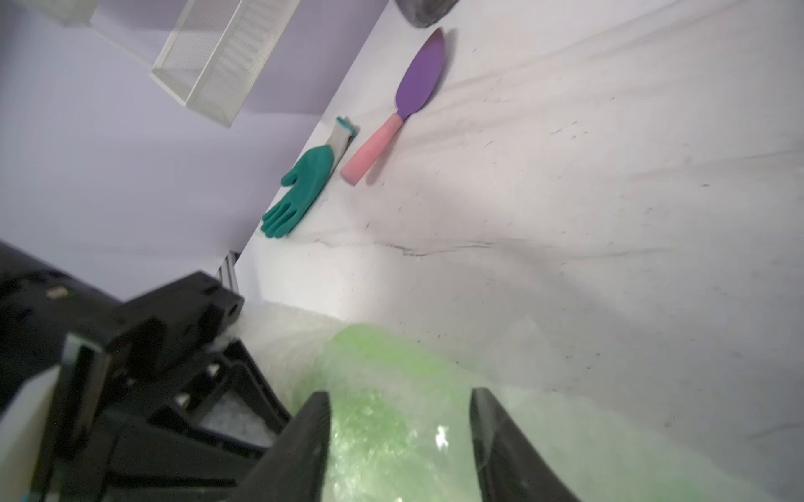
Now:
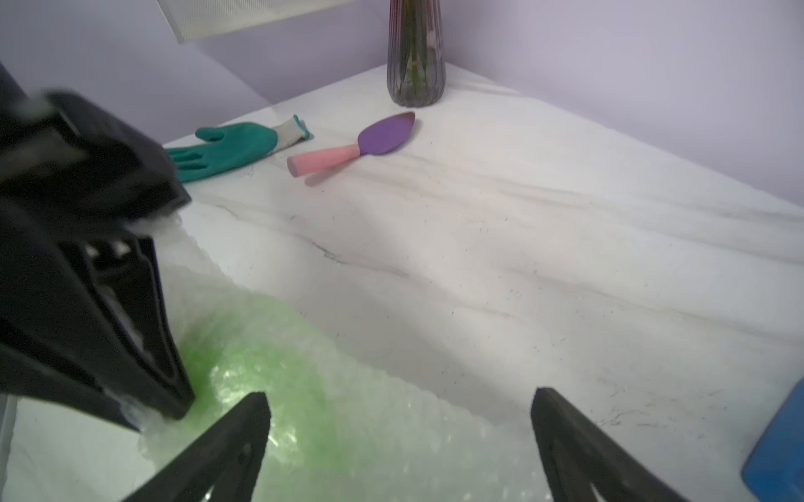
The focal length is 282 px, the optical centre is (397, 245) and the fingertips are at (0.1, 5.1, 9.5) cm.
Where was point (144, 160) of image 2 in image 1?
[168, 321]
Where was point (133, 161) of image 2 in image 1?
[163, 326]
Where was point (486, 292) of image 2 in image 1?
[606, 227]
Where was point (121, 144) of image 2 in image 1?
[148, 321]
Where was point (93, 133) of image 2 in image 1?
[116, 335]
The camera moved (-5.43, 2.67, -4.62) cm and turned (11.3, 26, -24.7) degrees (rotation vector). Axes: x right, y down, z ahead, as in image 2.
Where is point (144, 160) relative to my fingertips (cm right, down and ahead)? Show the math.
In image 1: (168, 321)
Lens distortion: small
Corrected for the turn = (168, 321) rotated by (-11.3, -26, 24.7) degrees = (-293, 227)
Disparity in x = -293 - 144 = -437 px
Pixels from centre = -293 - 397 = -690 px
Depth = (focal length * move right - pixels from centre * move ahead) / disparity = (282 * (-5.43) - (-690) * (-4.62)) / (-437) = (-1531.26 - 3187.8) / (-437) = -4719.06 / (-437) = 10.8 cm
Right of the camera: about -9.7 cm
Down from the camera: about -3.0 cm
From the fingertips = (right, down, depth) - fingertips = (-9.7, -3.0, 10.8) - (0.1, 5.1, 9.5) = (-9.8, -8.1, 1.3) cm
Is that point where the fingertips would close? no
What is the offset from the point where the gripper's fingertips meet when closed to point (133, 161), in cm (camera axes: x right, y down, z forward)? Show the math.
In image 1: (163, 326)
Lens distortion: small
Corrected for the turn = (163, 326) rotated by (-11.3, -26, 24.7) degrees = (-322, 231)
Disparity in x = -322 - 133 = -455 px
Pixels from centre = -322 - 397 = -719 px
Depth = (focal length * move right - pixels from centre * move ahead) / disparity = (282 * (-5.43) - (-719) * (-4.62)) / (-455) = (-1531.26 - 3321.78) / (-455) = -4853.04 / (-455) = 10.7 cm
Right of the camera: about -10.0 cm
Down from the camera: about -3.0 cm
From the fingertips = (right, down, depth) - fingertips = (-10.0, -3.0, 10.7) - (0.1, 5.1, 9.5) = (-10.1, -8.1, 1.2) cm
Is that point where the fingertips would close? no
